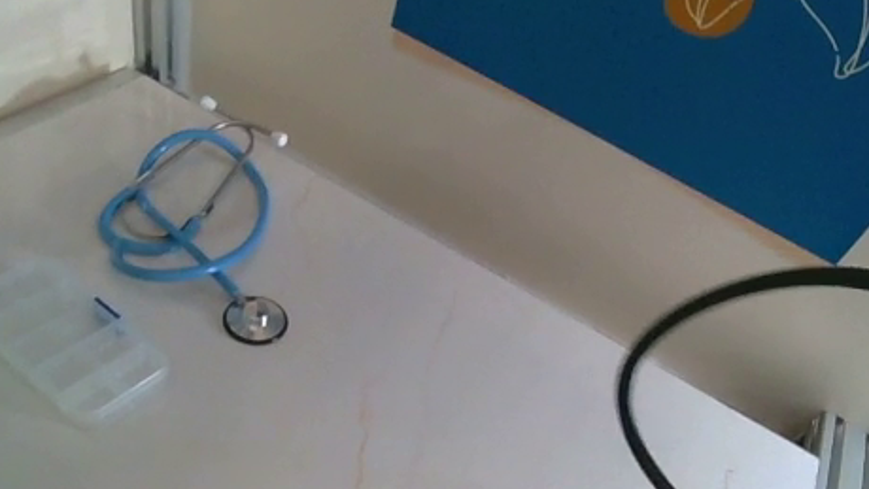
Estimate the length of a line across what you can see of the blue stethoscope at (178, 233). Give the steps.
Actual span ≈ 11.9 cm
Edge pixels: (99, 233), (263, 233)
Apparent span = 263 - 99 = 164 px
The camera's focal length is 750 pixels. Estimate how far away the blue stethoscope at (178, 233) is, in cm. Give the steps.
Distance from the camera = focal length · actual span / apparent span = 750 · 11.9 / 164 = 54.4 cm
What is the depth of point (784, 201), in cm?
57.0
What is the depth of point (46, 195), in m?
0.565
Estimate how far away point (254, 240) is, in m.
0.575
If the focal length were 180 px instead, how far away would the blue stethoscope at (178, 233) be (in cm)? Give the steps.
Distance from the camera = focal length · actual span / apparent span = 180 · 11.9 / 164 = 13.1 cm
